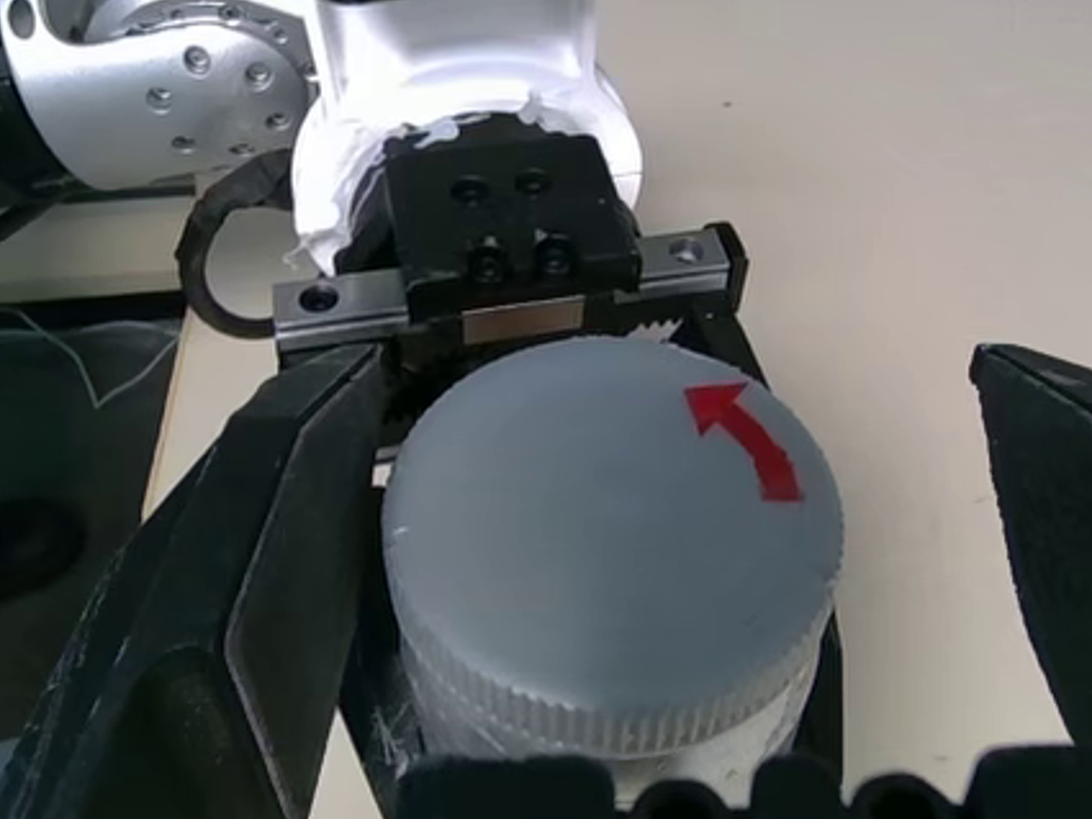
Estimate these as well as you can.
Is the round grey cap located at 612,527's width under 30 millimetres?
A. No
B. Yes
A.
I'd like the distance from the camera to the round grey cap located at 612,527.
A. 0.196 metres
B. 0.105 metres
B.
